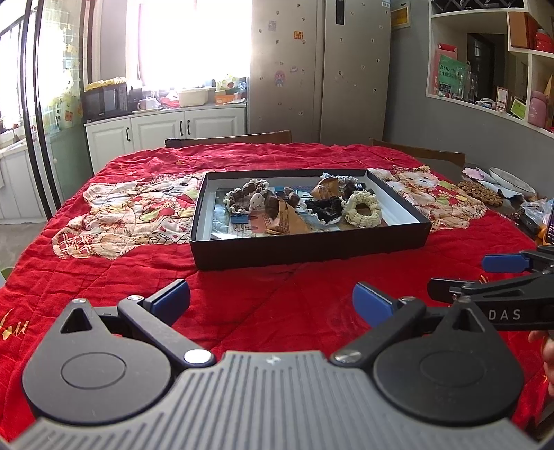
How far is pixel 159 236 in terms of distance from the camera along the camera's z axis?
341mm

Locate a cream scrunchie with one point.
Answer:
(362, 212)

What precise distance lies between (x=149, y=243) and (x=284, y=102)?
4.498 feet

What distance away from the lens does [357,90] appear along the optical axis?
1458mm

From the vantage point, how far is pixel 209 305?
0.802 ft

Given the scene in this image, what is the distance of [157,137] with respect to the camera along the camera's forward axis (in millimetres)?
1784

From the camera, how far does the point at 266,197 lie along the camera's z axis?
391mm

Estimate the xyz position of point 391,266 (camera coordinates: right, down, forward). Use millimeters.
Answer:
(149, 59, 300)

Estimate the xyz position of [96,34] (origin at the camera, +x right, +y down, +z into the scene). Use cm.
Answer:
(-164.2, -172.0, 146.7)

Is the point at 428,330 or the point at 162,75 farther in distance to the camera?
the point at 162,75

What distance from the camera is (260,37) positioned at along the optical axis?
123.0 cm

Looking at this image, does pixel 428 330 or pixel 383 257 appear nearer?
pixel 428 330

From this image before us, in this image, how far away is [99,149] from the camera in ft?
5.72

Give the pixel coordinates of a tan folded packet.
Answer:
(287, 219)

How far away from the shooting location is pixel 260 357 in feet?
0.20

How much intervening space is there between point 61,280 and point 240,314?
0.816ft

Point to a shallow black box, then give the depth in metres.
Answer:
(311, 244), 0.295 metres

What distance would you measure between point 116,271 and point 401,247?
377 mm

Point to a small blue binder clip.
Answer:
(240,218)

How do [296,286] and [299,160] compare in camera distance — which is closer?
[296,286]

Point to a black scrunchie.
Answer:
(323, 207)

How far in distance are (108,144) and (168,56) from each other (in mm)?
968
